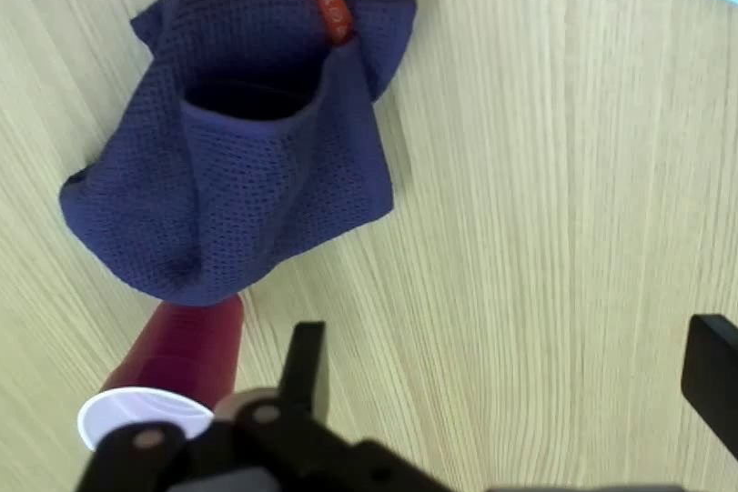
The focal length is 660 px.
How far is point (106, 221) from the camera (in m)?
0.374
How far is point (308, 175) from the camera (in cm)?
37.2
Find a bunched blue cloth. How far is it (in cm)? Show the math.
Position in the image: (239, 186)
Edge pixels: (126, 107), (386, 164)
Apparent span = √((386 - 126)² + (164 - 107)²) = 266 px
Physical span ≈ 14.0 cm
Depth = focal length · physical span / apparent span = 660 · 14.0 / 266 = 34.7 cm
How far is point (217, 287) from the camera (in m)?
0.366
